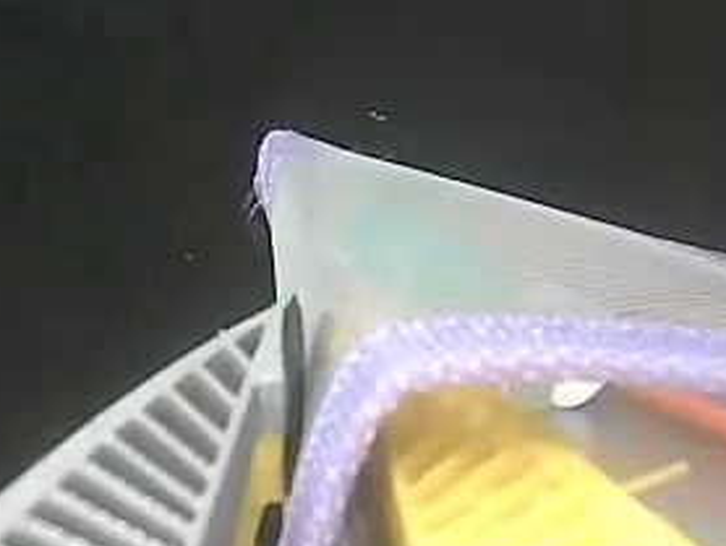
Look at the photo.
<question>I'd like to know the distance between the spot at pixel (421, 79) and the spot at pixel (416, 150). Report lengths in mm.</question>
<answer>19</answer>
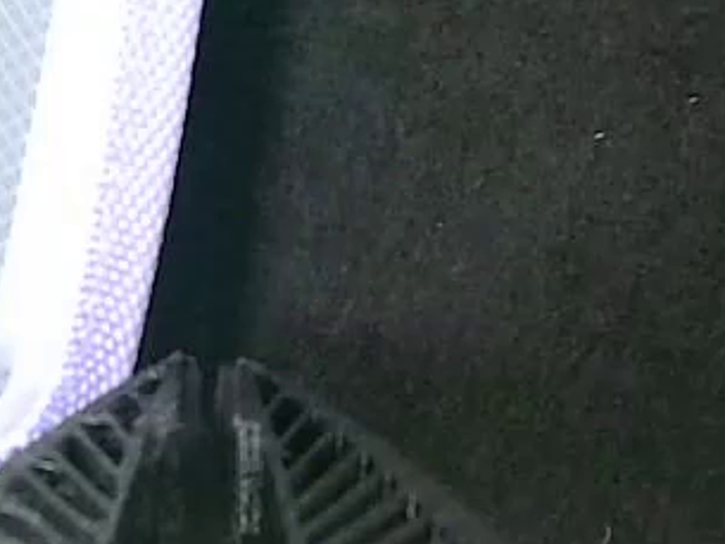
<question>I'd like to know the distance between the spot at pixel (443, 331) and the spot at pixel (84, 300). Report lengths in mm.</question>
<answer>50</answer>
